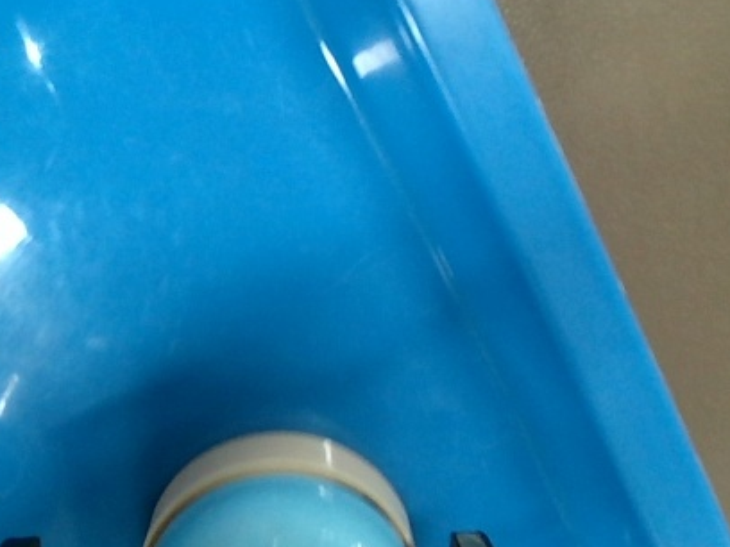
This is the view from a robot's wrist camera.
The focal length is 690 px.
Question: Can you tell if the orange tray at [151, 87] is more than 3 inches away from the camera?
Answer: No orange tray in view, so I can't say.

